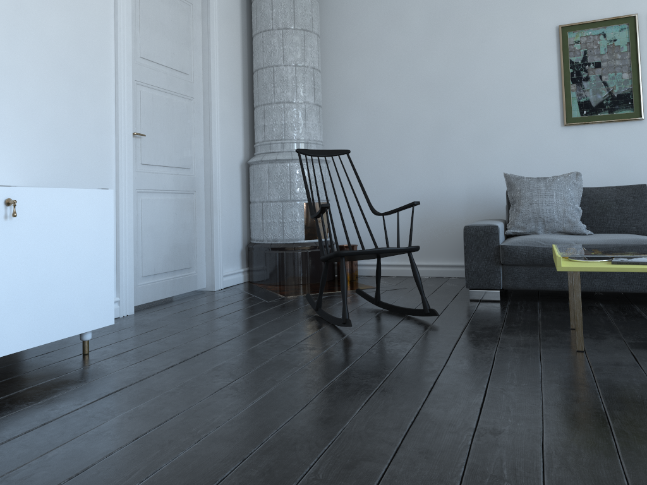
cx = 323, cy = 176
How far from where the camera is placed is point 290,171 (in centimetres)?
457

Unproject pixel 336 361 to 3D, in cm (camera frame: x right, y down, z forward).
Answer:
(5, 75, 224)

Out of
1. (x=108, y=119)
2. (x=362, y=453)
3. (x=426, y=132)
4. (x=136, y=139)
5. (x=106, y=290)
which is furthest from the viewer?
(x=426, y=132)

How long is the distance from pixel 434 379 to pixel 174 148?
8.83 feet

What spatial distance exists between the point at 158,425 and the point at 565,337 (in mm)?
1819

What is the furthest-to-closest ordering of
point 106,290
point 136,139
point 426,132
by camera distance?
1. point 426,132
2. point 136,139
3. point 106,290

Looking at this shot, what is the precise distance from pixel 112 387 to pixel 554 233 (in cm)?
297

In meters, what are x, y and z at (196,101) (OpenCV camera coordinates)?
(-0.99, -0.58, 4.31)

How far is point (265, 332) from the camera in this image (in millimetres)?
2803

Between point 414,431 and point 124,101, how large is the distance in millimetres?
2677

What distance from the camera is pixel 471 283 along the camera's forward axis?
3.53 m

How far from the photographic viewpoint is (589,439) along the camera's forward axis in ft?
4.74

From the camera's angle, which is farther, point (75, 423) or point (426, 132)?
point (426, 132)

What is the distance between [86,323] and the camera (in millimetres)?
2370

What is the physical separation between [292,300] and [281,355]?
142 centimetres

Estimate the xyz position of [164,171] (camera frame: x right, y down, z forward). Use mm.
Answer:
(-1118, -33, 3913)

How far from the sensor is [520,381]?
1.92m

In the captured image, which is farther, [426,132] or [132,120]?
[426,132]

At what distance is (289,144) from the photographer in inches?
183

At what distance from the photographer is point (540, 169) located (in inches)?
177

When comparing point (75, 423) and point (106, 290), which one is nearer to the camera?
point (75, 423)

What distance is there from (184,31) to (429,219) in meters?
2.52

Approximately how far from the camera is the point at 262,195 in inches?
182
